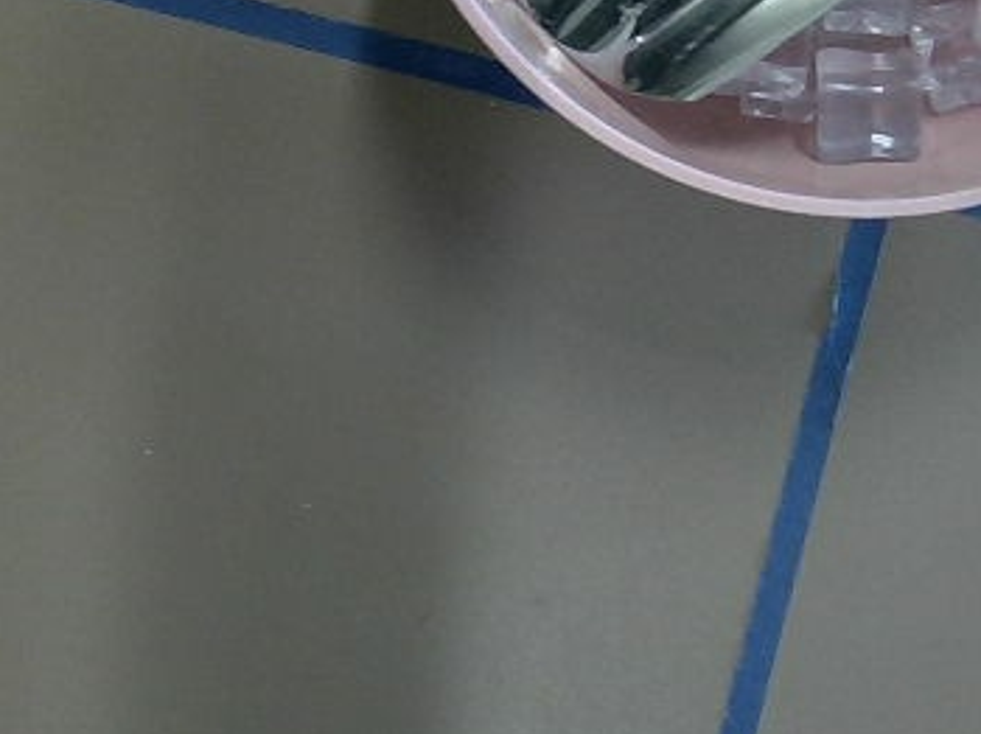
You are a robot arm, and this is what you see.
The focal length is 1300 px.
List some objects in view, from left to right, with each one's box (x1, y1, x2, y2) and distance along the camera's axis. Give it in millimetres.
1. clear ice cube: [723, 34, 816, 123], 309 mm
2. clear ice cube: [810, 39, 922, 165], 310 mm

